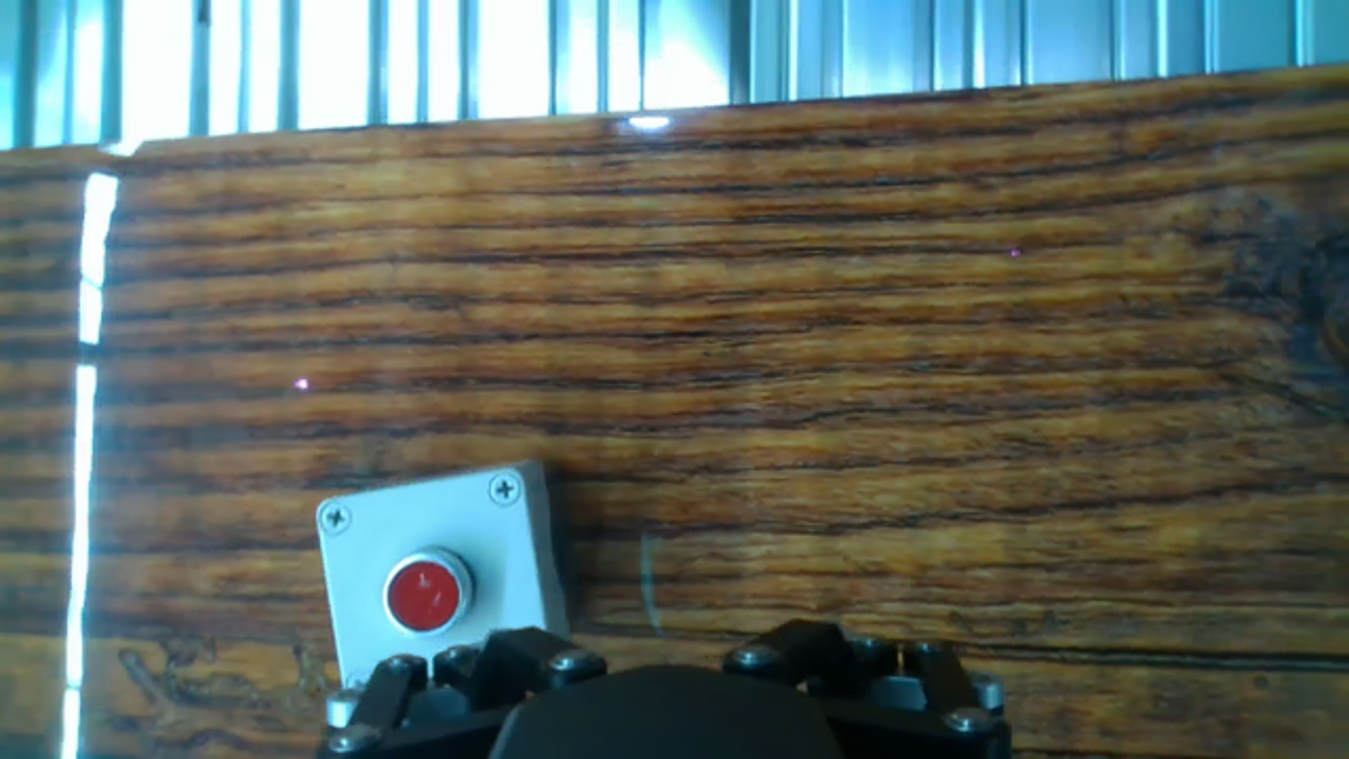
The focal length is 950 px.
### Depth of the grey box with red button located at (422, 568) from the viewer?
It's about 309 mm away.

